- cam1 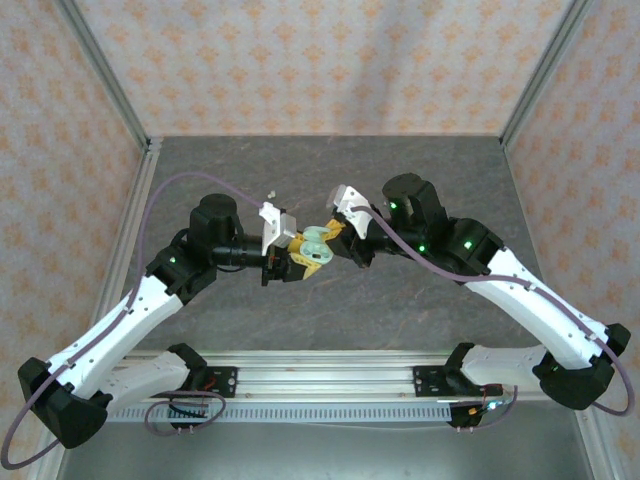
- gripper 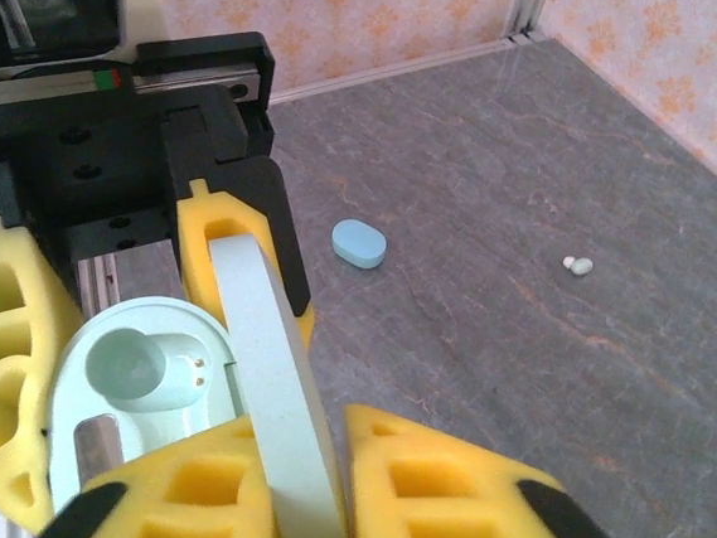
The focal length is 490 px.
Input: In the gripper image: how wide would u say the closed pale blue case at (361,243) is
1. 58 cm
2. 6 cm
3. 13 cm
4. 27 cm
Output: 2. 6 cm
